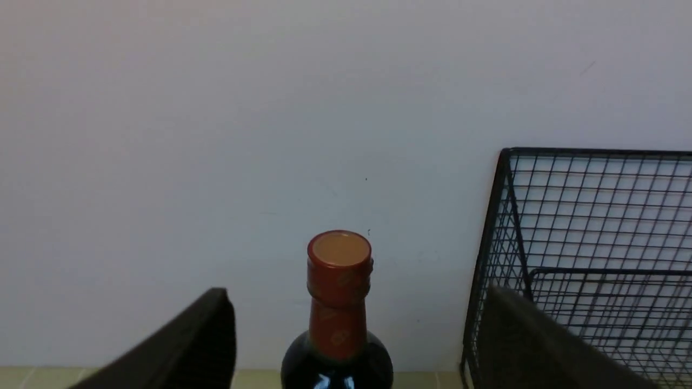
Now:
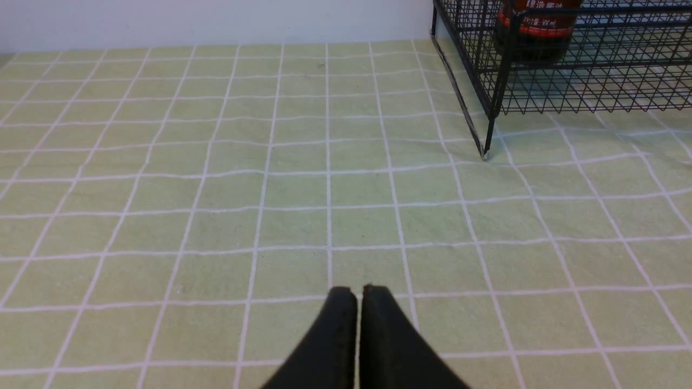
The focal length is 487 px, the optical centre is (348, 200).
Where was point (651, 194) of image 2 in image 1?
out of view
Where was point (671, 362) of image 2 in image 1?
out of view
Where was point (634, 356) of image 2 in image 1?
out of view
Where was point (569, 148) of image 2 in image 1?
out of view
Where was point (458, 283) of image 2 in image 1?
out of view
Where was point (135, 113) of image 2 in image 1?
out of view
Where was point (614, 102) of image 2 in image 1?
out of view
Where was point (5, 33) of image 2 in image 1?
out of view
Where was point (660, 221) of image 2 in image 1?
out of view
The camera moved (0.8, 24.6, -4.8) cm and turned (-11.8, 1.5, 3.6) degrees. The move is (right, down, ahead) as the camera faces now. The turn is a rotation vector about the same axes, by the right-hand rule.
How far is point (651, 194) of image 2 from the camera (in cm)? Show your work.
Match in image 1: out of view, so can't triangulate
Estimated depth ≈ 34.1 cm
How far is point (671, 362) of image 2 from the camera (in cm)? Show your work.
Match in image 1: out of view, so can't triangulate
Estimated depth ≈ 24.8 cm
